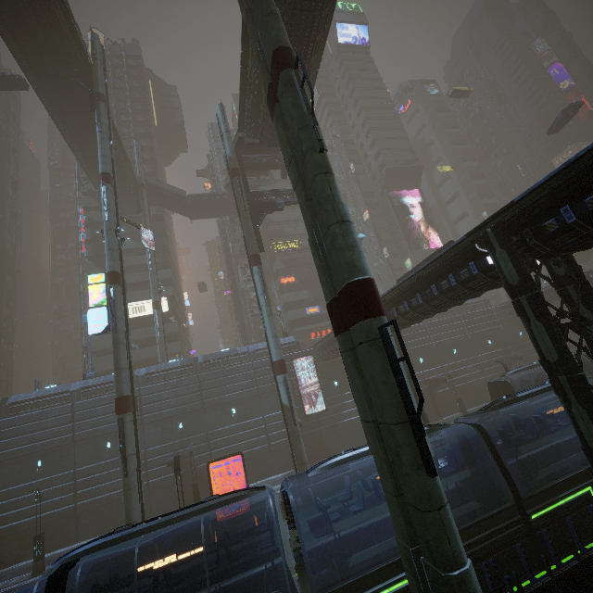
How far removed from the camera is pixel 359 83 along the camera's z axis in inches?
2687

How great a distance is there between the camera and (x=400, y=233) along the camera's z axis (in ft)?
196

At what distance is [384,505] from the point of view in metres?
10.2

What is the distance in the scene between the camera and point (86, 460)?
28.2 metres

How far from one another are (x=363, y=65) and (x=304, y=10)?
68.2 meters

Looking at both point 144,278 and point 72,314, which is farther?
point 72,314

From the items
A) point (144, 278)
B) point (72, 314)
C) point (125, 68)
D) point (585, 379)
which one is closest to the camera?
point (585, 379)

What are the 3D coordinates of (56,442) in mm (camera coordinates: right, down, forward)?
(-22594, 13766, 27969)

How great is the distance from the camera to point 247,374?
110 feet

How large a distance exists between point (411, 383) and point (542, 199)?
654 inches

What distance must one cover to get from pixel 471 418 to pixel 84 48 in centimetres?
5578

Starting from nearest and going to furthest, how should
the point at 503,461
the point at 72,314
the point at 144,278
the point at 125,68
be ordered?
the point at 503,461 < the point at 144,278 < the point at 125,68 < the point at 72,314

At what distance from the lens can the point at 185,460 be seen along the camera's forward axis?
29656 millimetres

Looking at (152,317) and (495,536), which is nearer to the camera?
(495,536)

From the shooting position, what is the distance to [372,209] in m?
64.1

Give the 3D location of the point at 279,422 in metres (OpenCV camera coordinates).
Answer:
(-1.89, 13.83, 32.66)

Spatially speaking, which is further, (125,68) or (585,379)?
(125,68)

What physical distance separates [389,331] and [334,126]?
75351 millimetres

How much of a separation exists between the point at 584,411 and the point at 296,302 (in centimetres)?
4005

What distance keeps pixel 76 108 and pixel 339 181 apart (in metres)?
45.5

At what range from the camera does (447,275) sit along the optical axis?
48.5 feet

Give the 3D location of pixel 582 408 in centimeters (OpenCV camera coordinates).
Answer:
(957, 374, 992)

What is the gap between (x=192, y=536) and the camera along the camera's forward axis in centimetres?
1936
